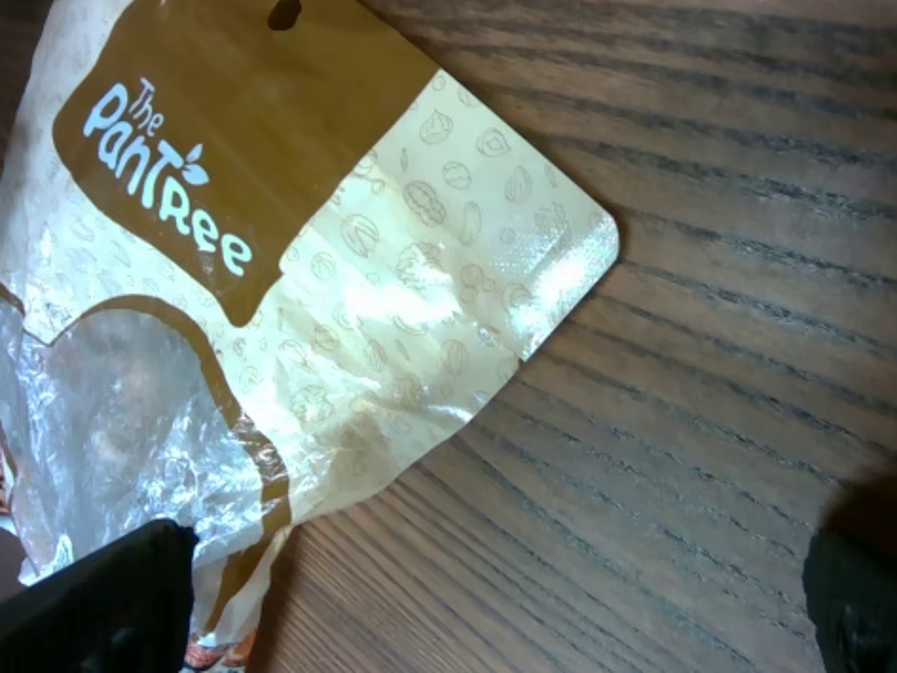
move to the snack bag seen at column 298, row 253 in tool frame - 3.9 cm left / 3.7 cm up / 3.5 cm forward
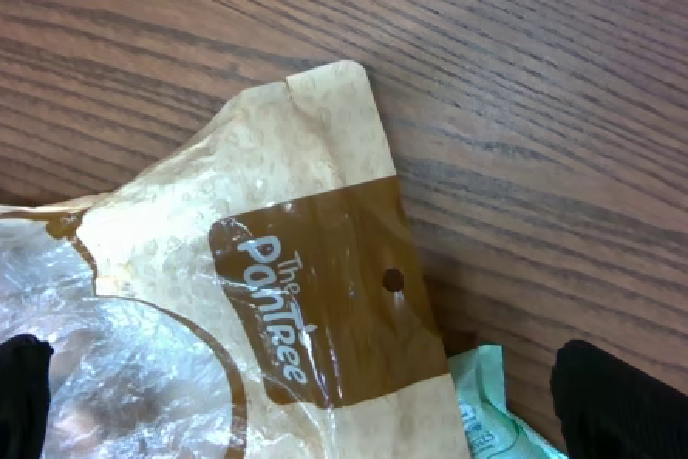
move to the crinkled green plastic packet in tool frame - 6.6 cm right / 8.5 cm down / 5.1 cm forward
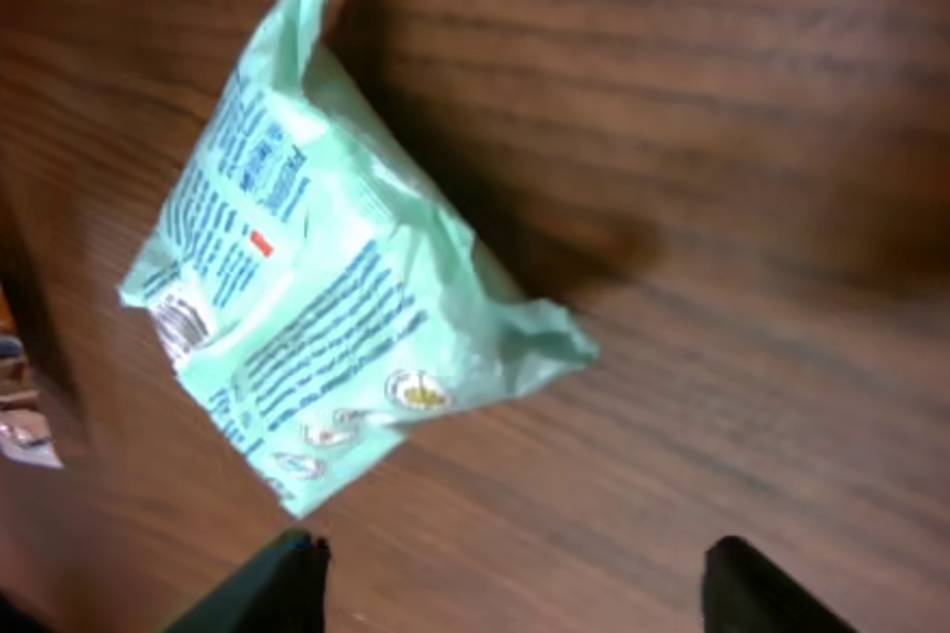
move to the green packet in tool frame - 3.3 cm left / 1.7 cm up / 4.1 cm forward
